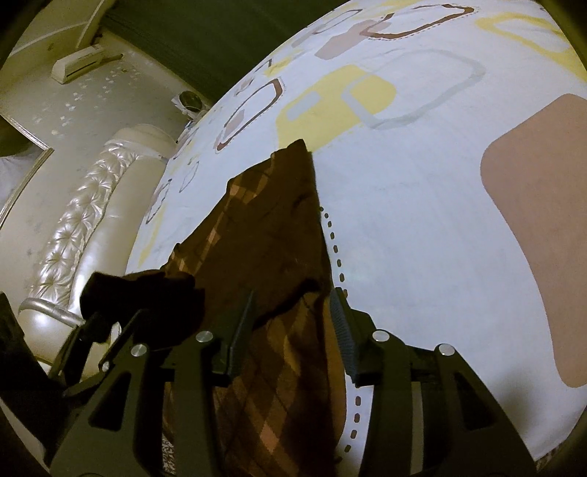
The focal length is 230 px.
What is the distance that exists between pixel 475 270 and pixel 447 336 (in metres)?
0.038

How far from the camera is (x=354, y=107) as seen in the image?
0.226 m

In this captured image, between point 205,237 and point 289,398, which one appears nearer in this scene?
point 289,398

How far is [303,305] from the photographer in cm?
15.1

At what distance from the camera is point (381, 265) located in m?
0.136

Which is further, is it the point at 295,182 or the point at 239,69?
the point at 239,69

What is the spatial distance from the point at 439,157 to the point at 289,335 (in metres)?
0.167

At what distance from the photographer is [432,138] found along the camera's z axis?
142mm

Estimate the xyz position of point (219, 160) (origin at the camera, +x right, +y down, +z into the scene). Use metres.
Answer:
(-0.168, -0.177, 0.477)

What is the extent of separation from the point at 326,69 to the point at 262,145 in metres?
0.201

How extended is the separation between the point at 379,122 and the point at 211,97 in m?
2.907

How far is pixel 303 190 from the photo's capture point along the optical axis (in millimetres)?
202

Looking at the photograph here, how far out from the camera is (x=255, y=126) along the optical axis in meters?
0.422

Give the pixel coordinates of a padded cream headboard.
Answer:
(84, 228)

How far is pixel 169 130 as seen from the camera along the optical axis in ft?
5.952

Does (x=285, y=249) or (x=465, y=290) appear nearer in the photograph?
(x=465, y=290)

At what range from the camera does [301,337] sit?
140 millimetres

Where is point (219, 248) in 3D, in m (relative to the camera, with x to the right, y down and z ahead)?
(-0.092, 0.014, 0.270)
